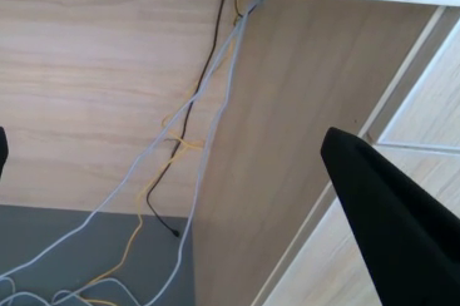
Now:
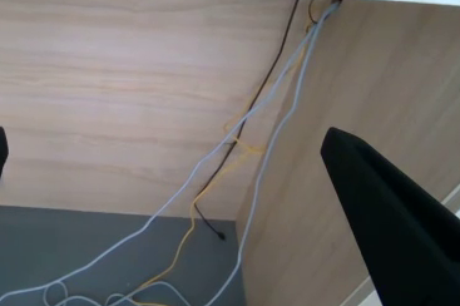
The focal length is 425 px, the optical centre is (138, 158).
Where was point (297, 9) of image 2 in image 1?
[225, 2]
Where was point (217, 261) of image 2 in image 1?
[169, 258]
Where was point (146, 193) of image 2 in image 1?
[99, 190]
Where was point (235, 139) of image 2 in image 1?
[179, 135]
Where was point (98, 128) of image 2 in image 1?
[43, 123]
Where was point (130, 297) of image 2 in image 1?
[78, 294]
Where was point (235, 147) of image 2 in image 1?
[181, 143]
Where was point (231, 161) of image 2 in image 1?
[177, 157]
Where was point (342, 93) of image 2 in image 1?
[262, 86]
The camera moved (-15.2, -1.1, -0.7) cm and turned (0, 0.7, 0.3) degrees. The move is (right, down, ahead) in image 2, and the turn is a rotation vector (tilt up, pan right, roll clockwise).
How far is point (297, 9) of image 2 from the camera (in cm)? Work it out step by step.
In image 1: (225, 2)
Lens distortion: small
Corrected for the turn = (225, 2) rotated by (0, -0.7, -0.3) degrees = (219, 2)
Disparity in x = 219 - 297 = -78 px
Pixels from centre = 219 - 138 = 81 px
Depth = (focal length × move right - pixels from centre × move ahead) / disparity = (425 × (-15.2) - 81 × (-0.7)) / (-78) = (-6460 - (-56.7)) / (-78) = -6403.3 / (-78) = 82.1 cm
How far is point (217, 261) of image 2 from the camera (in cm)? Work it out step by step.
In image 1: (169, 258)
Lens distortion: small
Corrected for the turn = (169, 258) rotated by (0, -0.7, -0.3) degrees = (164, 258)
Disparity in x = 164 - 217 = -53 px
Pixels from centre = 164 - 138 = 26 px
Depth = (focal length × move right - pixels from centre × move ahead) / disparity = (425 × (-15.2) - 26 × (-0.7)) / (-53) = (-6460 - (-18.2)) / (-53) = -6441.8 / (-53) = 121.5 cm
